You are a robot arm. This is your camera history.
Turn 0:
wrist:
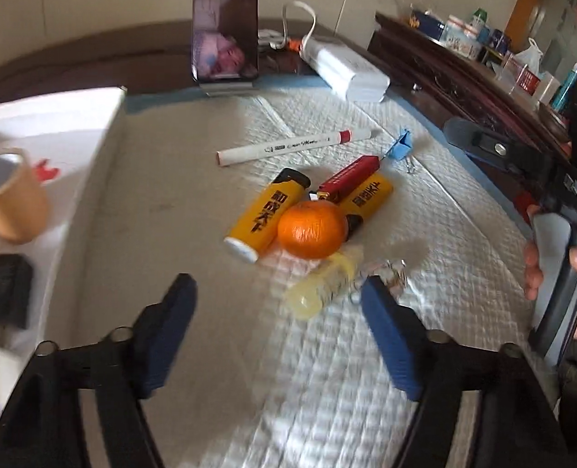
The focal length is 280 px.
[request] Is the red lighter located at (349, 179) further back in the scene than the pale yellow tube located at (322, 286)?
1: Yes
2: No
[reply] 1
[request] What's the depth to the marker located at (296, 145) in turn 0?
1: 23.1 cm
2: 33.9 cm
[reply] 1
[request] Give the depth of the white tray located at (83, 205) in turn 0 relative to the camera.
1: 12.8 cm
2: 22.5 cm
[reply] 1
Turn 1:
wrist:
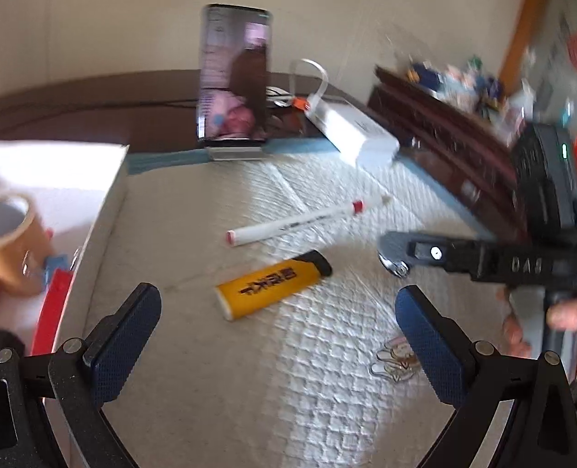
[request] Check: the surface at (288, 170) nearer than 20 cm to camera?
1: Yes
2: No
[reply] 2
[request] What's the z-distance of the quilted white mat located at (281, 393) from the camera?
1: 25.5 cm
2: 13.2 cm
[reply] 2
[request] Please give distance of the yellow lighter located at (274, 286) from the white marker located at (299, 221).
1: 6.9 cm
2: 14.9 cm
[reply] 1
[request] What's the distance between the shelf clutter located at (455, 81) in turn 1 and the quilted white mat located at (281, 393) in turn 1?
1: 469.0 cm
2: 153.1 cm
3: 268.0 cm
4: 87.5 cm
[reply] 4
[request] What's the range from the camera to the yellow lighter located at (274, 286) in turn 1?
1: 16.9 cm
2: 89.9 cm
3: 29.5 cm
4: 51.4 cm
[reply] 1
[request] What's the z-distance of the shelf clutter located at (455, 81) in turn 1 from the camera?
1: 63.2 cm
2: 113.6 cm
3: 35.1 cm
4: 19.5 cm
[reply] 1
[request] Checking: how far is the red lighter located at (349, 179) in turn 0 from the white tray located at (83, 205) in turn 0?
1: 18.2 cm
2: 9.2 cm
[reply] 1
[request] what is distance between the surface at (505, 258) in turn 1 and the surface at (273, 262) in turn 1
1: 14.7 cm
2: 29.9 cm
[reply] 1
